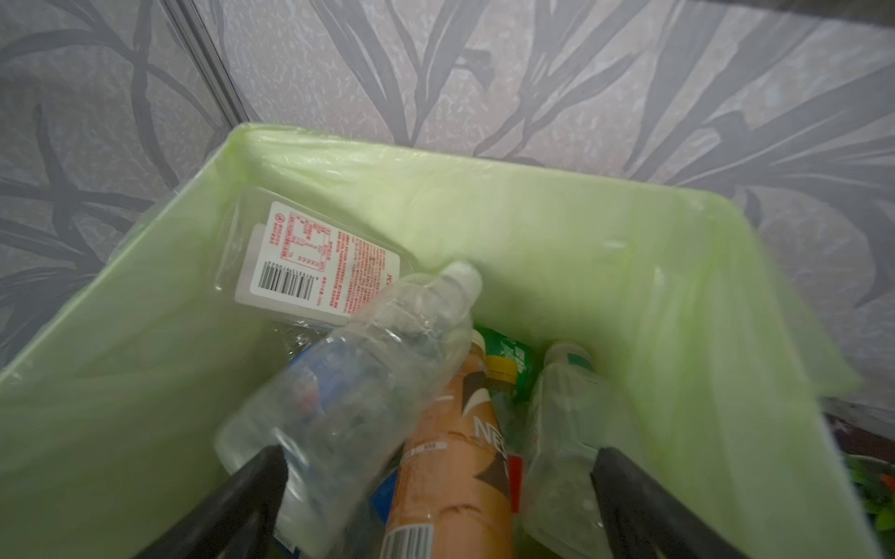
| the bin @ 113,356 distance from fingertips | 0.158 m |
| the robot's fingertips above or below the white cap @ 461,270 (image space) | below |
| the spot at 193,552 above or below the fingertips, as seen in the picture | below |
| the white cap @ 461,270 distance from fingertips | 0.142 m |
